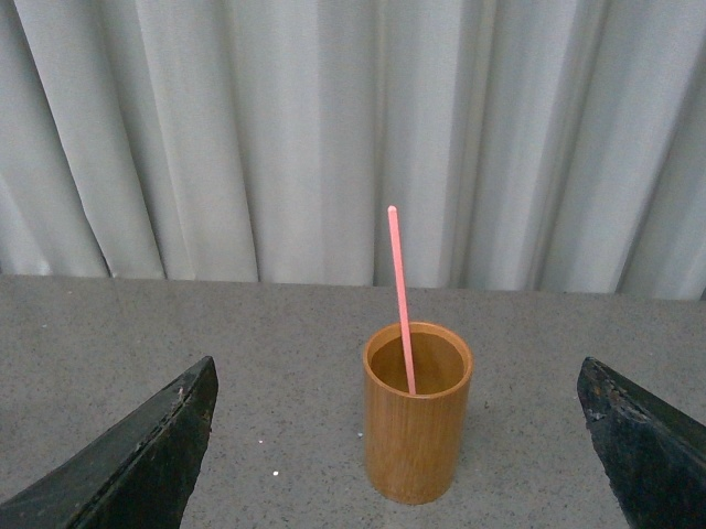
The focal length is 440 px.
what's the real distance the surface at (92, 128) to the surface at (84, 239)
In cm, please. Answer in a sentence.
A string stretched from the surface at (92, 128) to the surface at (84, 239) would measure 18.2 cm.
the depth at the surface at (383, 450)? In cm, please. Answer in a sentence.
From the viewpoint of this photo, the surface at (383, 450) is 33.6 cm away.
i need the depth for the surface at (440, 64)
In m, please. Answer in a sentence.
The surface at (440, 64) sits 0.491 m from the camera.
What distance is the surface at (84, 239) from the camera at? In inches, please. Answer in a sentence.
The surface at (84, 239) lies at roughly 24.8 in from the camera.
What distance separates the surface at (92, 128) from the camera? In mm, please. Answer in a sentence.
The camera is separated from the surface at (92, 128) by 525 mm.
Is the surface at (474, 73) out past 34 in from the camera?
Nope
